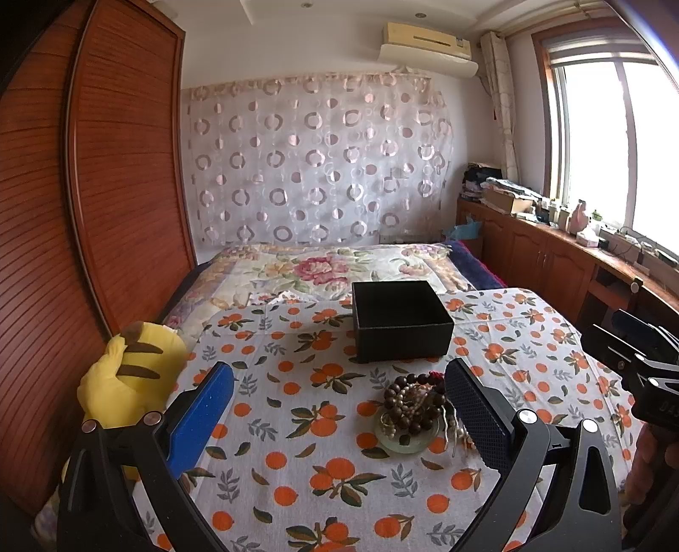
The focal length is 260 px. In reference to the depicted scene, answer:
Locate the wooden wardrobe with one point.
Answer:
(106, 191)

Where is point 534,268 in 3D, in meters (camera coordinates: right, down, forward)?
(1.243, -0.128, 1.325)

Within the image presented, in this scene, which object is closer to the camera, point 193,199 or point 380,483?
point 380,483

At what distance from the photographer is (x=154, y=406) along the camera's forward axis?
365 millimetres

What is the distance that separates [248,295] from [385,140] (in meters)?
1.718

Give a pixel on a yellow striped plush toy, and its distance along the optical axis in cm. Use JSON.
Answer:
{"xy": [127, 382], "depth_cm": 35.9}

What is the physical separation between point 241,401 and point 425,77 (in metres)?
2.552

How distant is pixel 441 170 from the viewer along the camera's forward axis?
2028 mm

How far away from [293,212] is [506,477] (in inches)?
88.45

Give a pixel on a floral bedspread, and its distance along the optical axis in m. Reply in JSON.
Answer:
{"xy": [322, 267], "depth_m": 1.304}

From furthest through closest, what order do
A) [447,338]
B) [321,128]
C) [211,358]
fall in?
1. [321,128]
2. [211,358]
3. [447,338]

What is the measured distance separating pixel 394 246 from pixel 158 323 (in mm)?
1287

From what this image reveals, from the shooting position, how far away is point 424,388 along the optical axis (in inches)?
10.75

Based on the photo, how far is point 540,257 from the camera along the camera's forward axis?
1.260 m

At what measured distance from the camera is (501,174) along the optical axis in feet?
5.976

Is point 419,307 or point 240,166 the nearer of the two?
point 419,307

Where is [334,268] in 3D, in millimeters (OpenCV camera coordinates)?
(-25, -103, 1287)

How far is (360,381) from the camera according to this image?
1.022 feet

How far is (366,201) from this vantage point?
215.0 centimetres

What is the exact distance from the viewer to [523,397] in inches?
9.92

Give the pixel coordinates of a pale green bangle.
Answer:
(405,441)
